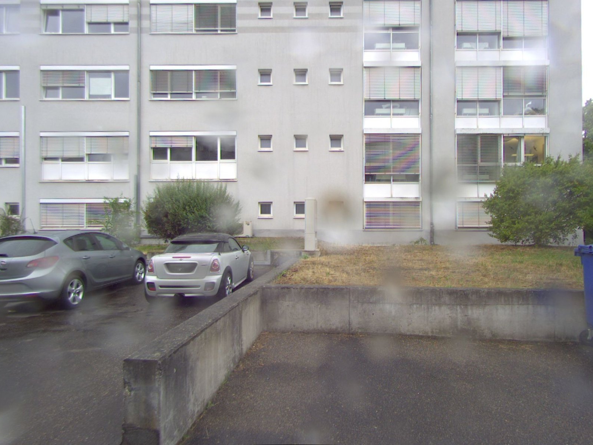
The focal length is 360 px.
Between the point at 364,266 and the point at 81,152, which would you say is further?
the point at 81,152

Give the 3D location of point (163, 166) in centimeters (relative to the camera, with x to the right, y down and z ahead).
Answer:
(-639, -256, 1752)

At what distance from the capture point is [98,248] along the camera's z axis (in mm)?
8170

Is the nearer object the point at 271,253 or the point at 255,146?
the point at 271,253

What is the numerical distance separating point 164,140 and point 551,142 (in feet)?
60.5

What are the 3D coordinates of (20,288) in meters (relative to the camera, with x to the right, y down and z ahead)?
(-4.88, 1.12, 6.45)

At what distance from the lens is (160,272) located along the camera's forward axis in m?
7.20

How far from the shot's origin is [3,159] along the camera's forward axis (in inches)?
762

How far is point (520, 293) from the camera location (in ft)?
16.1

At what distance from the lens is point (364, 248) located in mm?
12353

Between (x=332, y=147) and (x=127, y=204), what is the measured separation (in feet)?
33.1

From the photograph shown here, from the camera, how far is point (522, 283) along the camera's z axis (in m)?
5.39

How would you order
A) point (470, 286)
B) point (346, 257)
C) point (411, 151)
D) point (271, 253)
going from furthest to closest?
point (411, 151), point (271, 253), point (346, 257), point (470, 286)

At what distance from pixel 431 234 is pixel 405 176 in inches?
161

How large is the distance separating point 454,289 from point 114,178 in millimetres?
16689

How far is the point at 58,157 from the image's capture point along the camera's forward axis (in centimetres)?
2113

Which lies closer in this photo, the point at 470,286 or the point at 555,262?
the point at 470,286

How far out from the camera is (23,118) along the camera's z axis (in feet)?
57.0

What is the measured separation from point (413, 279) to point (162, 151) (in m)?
18.2

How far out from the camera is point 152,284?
275 inches

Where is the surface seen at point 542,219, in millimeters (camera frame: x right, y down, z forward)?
(8180, -87, 12107)

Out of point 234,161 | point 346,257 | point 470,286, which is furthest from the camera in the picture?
point 234,161

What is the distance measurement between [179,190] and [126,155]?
5915 mm
